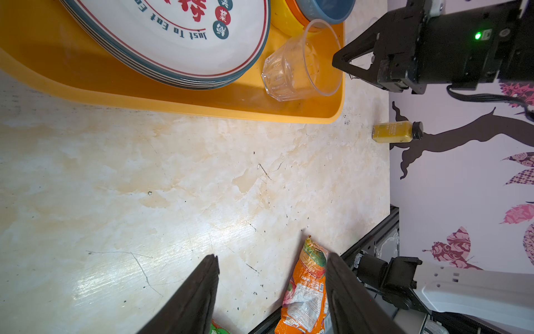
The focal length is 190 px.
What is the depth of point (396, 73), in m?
0.171
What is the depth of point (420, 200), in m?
0.634
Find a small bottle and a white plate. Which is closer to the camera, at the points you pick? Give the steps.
Small bottle: at (403, 131), depth ≈ 47.1 cm
White plate: at (208, 50), depth ≈ 20.2 cm
Compare the depths: 20.2 < 47.1
Closer to the camera: white plate
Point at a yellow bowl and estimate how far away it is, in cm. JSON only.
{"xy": [284, 20], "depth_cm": 24.6}
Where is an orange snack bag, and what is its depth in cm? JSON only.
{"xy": [304, 307], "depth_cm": 32.5}
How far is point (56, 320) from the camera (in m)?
0.160
